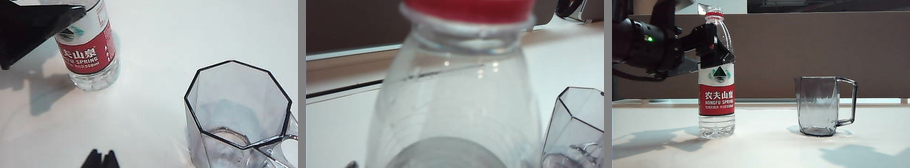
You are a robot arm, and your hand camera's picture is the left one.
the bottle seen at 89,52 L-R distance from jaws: 0.044 meters to the left
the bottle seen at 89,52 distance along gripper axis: 0.224 meters
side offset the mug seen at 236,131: 0.113 meters to the right
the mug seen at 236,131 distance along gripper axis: 0.189 meters
